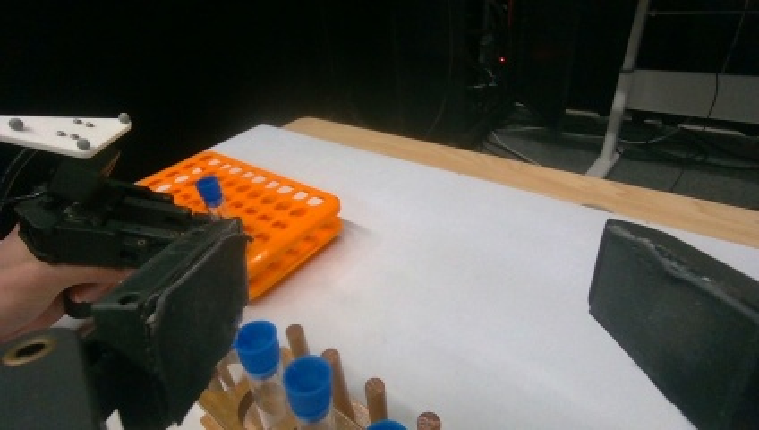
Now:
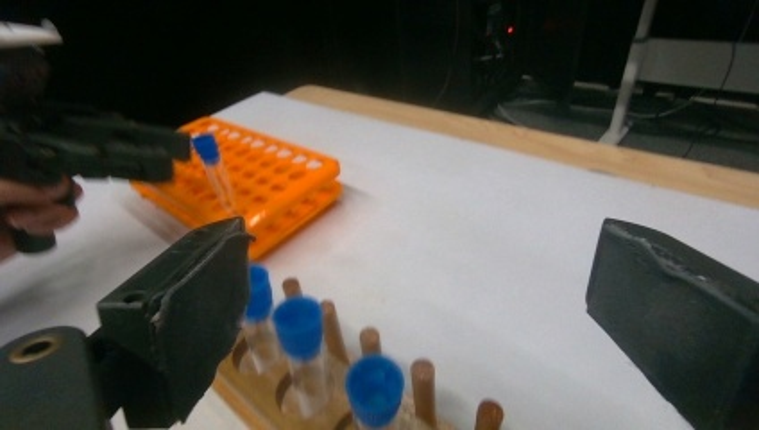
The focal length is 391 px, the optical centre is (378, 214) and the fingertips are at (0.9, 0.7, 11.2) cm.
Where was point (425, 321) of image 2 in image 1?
[427, 363]
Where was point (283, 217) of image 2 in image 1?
[285, 255]
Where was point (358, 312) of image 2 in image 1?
[361, 355]
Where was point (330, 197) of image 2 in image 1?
[331, 234]
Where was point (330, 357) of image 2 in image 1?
[337, 412]
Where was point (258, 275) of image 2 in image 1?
[266, 331]
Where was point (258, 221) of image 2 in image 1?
[261, 259]
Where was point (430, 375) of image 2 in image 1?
[437, 426]
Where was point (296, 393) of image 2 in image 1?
out of view
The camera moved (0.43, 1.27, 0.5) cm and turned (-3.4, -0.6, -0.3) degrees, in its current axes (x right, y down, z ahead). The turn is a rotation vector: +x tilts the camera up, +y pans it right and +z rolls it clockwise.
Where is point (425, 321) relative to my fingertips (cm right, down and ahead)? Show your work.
Match in image 1: (427, 363)
Lens distortion: small
Corrected for the turn = (427, 363) rotated by (3.4, 0.6, 0.3) degrees = (429, 337)
Disparity in y = 337 - 321 = 16 px
Pixels from centre = 337 - 214 = 123 px
Depth = (focal length × move down - pixels from centre × move ahead) / disparity = (391 × 1.27 - 123 × 0.5) / 16 = (496.57 - 61.5) / 16 = 435.07 / 16 = 27.2 cm
Right of the camera = (x - centre x) × depth / focal length = (425 - 378) × 27.2 / 391 = 3.3 cm
Down from the camera = (y - centre y) × depth / focal length = (321 - 214) × 27.2 / 391 = 7.4 cm
From the fingertips = (right, down, depth) - fingertips = (3.3, 7.4, 27.2) - (0.9, 0.7, 11.2) = (2.4, 6.7, 16.0) cm
If I closed now, would that point be between the fingertips? no
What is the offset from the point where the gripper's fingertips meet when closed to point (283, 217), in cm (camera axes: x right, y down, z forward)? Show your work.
Match in image 1: (285, 255)
Lens distortion: small
Corrected for the turn = (285, 255) rotated by (3.4, 0.6, 0.3) degrees = (290, 231)
Disparity in y = 231 - 217 = 14 px
Pixels from centre = 231 - 214 = 17 px
Depth = (focal length × move down - pixels from centre × move ahead) / disparity = (391 × 1.27 - 17 × 0.5) / 14 = (496.57 - 8.5) / 14 = 488.07 / 14 = 34.9 cm
Right of the camera = (x - centre x) × depth / focal length = (283 - 378) × 34.9 / 391 = -8.5 cm
Down from the camera = (y - centre y) × depth / focal length = (217 - 214) × 34.9 / 391 = 0.3 cm
From the fingertips = (right, down, depth) - fingertips = (-8.5, 0.3, 34.9) - (0.9, 0.7, 11.2) = (-9.4, -0.4, 23.7) cm
If I closed now, would that point be between the fingertips? no
